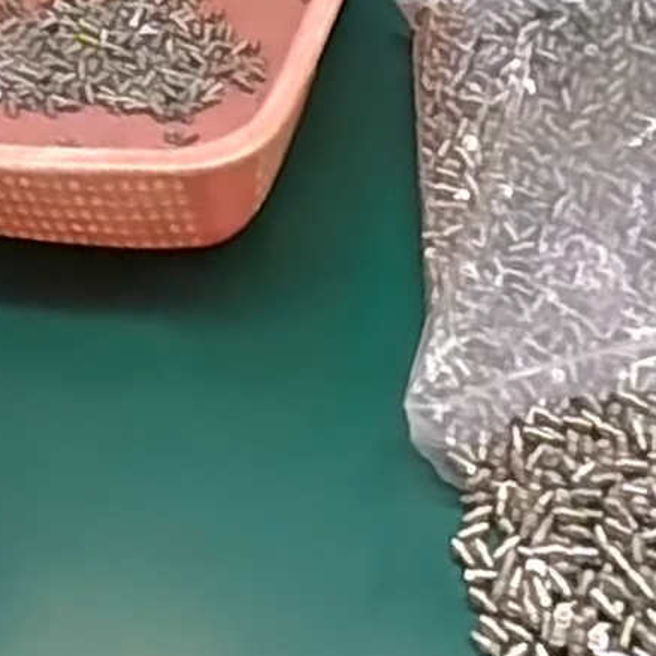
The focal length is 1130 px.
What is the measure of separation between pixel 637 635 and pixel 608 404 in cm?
7.6

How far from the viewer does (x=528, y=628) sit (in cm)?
33.1

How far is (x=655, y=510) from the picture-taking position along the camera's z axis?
1.121ft

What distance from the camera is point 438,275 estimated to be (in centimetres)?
40.7

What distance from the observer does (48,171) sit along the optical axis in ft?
1.252

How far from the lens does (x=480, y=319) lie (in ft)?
1.284

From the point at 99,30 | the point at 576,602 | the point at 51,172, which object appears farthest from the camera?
the point at 99,30

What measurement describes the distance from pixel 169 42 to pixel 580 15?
0.649 feet

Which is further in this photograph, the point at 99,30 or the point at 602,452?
the point at 99,30

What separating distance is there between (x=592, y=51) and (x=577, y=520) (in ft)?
0.644

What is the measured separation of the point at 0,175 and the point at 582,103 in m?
0.222

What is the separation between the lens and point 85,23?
0.540 metres

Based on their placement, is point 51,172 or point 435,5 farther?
point 435,5

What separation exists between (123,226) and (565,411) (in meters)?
0.176

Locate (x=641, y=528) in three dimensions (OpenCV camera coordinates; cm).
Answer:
(9.4, 5.9, 34.1)

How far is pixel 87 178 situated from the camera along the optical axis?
0.387 meters

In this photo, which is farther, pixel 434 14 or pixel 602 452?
pixel 434 14

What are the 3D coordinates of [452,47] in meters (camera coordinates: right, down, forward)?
(0.051, -0.116, 0.457)

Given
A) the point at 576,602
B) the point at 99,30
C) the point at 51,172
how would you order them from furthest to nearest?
the point at 99,30
the point at 51,172
the point at 576,602

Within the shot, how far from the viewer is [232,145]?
1.246 feet

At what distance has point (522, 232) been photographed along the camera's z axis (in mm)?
423

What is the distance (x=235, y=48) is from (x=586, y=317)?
0.752 ft

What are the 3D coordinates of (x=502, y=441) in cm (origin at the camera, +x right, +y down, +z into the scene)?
(5.6, 3.6, 36.3)
